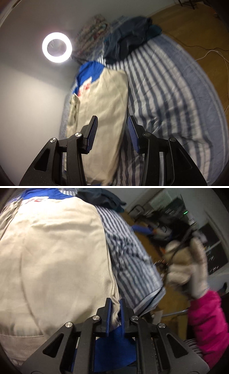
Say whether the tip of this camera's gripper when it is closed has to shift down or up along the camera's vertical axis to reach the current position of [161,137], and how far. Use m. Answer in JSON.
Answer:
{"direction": "down", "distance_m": 0.050}

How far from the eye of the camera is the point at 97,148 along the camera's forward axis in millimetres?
259

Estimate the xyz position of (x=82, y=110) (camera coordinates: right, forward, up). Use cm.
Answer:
(-15.8, 43.1, -8.1)

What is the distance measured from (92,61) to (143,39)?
0.404 m

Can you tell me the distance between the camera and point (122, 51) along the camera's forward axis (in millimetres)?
327

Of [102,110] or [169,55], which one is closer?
[169,55]

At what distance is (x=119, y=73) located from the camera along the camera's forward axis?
0.987ft

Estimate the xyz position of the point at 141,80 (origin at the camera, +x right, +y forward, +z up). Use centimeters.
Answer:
(8.1, 24.4, 4.1)

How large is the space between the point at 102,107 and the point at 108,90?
0.209ft

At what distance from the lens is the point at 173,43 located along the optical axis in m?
0.211

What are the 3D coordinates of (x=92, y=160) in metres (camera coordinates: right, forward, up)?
(-0.073, 0.245, -0.235)

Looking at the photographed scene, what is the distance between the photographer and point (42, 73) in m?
0.763

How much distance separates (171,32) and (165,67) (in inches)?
31.23

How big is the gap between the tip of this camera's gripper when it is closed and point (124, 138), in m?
0.115

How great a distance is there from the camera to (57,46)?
47.9 cm

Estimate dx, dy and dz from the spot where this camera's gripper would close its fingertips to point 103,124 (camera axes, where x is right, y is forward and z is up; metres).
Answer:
(-0.033, 0.151, -0.062)

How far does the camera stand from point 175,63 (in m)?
0.182

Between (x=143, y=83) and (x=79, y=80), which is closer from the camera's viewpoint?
(x=143, y=83)

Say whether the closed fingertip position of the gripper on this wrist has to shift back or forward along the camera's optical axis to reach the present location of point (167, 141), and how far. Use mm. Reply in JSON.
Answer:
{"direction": "back", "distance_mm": 66}

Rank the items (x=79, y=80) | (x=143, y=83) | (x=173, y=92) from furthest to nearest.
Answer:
(x=79, y=80), (x=143, y=83), (x=173, y=92)

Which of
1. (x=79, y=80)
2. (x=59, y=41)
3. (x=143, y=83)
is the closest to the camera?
(x=143, y=83)

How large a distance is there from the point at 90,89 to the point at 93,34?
0.831 metres

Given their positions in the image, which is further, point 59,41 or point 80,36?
point 80,36

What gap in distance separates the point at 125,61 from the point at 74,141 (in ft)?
1.113

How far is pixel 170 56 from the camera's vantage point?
0.197 metres

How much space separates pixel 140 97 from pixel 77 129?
345mm

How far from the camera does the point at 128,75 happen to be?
291 millimetres
